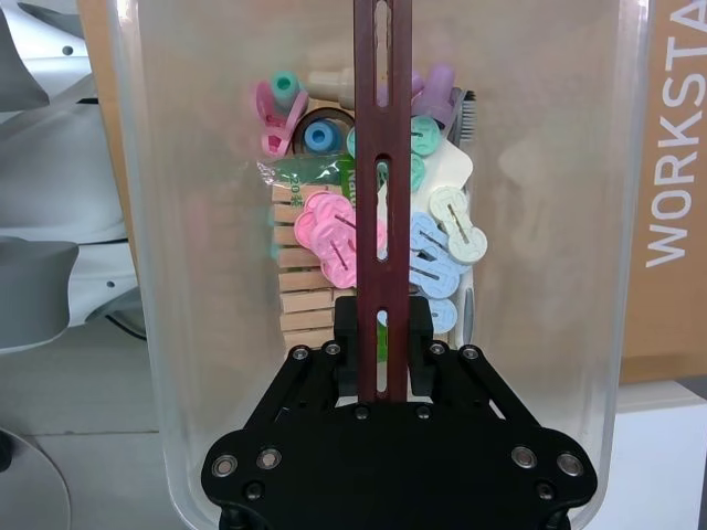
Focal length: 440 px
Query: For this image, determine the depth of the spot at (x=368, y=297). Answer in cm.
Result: 15.6 centimeters
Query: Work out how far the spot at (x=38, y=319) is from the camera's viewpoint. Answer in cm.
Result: 37.0 centimeters
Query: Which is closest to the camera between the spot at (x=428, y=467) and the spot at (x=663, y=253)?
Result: the spot at (x=428, y=467)
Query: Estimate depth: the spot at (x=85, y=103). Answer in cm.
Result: 47.8 centimeters
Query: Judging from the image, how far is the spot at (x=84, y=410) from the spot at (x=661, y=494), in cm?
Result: 107.0 centimeters
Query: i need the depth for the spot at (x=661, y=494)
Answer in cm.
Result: 43.7 centimeters
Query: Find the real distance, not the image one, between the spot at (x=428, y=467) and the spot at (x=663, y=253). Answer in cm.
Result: 42.1 centimeters
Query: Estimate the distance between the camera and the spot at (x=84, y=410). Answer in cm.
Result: 97.4 centimeters
